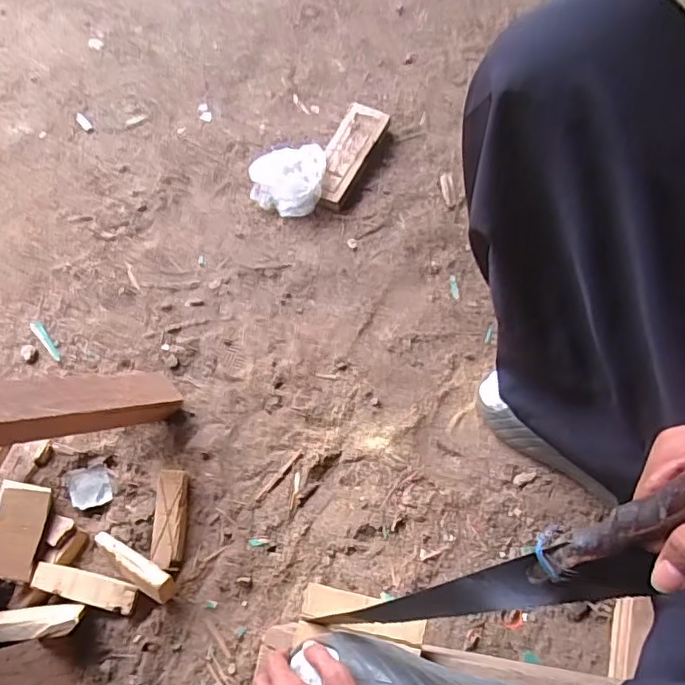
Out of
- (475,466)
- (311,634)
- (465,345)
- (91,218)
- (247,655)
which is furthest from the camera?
(91,218)

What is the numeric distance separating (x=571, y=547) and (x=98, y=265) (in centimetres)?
77.3

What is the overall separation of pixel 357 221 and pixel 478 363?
267mm

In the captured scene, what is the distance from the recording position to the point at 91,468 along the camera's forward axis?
74.8 cm

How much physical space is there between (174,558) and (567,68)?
62.3cm

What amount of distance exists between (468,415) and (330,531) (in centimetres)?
23.6

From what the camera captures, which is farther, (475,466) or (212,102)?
(212,102)

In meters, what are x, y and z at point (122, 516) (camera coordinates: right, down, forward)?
(-0.291, 0.232, 0.724)

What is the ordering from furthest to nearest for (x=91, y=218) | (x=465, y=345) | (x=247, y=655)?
1. (x=91, y=218)
2. (x=465, y=345)
3. (x=247, y=655)

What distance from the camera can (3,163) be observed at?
959 millimetres

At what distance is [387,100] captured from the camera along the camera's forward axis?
957 millimetres

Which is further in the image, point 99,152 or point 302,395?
point 99,152

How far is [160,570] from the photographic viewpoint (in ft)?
2.14

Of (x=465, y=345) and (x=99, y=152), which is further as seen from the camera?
(x=99, y=152)

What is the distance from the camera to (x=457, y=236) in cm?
85.7

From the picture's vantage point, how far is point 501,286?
39.9cm

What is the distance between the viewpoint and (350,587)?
2.208ft

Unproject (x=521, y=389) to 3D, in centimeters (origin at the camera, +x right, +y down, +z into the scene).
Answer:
(13.6, 4.1, 45.1)

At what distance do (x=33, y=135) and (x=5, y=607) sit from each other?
0.71 meters

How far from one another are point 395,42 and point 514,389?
28.45 inches

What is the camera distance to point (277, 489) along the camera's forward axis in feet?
2.40

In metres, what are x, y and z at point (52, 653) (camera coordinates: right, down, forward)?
(-0.348, 0.371, 0.621)

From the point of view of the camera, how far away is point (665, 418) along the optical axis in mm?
367
